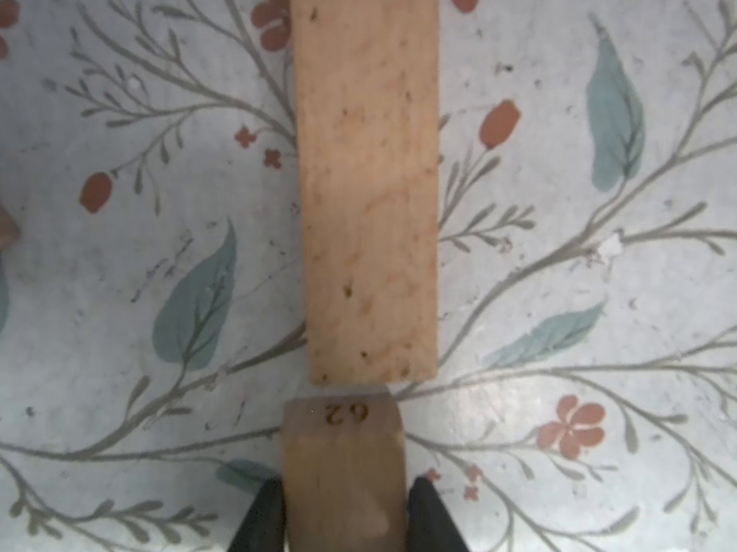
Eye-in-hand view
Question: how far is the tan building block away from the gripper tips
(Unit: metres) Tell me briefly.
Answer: Around 0.013 m, I'd say.

